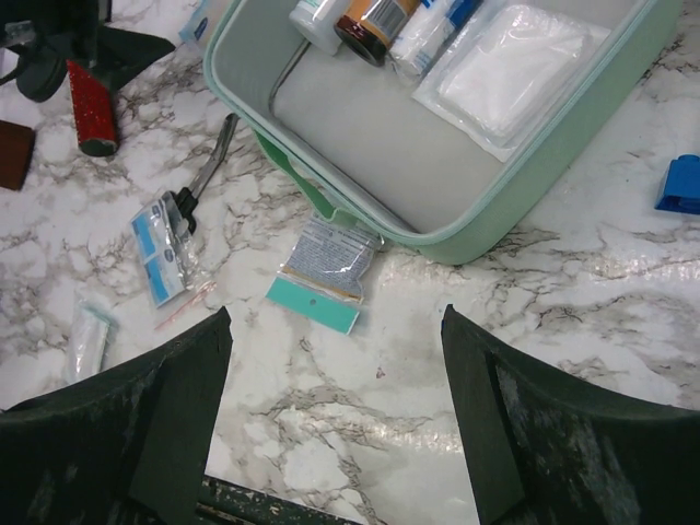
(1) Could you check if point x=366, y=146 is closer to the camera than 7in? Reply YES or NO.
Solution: NO
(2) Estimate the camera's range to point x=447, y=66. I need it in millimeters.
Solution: Around 302mm
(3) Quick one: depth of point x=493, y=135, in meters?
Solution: Around 0.280m
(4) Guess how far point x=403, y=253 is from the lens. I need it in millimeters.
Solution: Around 320mm
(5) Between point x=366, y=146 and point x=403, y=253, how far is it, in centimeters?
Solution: Around 9.1cm
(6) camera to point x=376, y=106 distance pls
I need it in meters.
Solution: Around 0.339m
